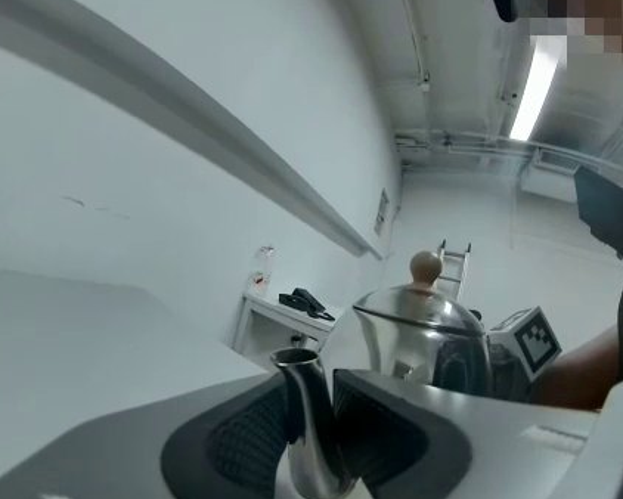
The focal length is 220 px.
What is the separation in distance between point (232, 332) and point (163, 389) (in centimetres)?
99.0

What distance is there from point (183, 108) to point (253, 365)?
0.918 meters

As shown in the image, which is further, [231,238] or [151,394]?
[231,238]

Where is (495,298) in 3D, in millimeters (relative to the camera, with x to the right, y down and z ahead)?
(2427, 615, 2384)

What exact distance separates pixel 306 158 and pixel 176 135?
2.275ft

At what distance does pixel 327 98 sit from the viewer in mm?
1280

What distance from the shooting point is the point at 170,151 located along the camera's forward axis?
0.730m

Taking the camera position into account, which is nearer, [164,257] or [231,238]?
[164,257]

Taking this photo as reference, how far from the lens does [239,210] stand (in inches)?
42.56

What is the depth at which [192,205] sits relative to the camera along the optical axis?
2.824 ft

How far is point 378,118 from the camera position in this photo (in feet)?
6.863

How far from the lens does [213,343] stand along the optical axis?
18.23 inches

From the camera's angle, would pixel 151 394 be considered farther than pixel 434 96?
No

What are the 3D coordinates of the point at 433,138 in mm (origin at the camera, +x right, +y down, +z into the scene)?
(1515, -1430, 2464)

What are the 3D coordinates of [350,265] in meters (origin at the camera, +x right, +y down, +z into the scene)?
(0.441, 0.172, 2.475)

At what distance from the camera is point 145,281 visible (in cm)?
73.3

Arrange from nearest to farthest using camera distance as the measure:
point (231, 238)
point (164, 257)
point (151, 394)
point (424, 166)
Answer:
point (151, 394) < point (164, 257) < point (231, 238) < point (424, 166)

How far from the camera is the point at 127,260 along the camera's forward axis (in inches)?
26.29

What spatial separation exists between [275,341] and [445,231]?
2.759 metres

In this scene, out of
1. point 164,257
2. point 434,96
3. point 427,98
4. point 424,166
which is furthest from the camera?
point 424,166

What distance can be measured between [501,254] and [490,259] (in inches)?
6.46

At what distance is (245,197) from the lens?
110.0 cm

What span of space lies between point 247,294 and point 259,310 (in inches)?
4.75
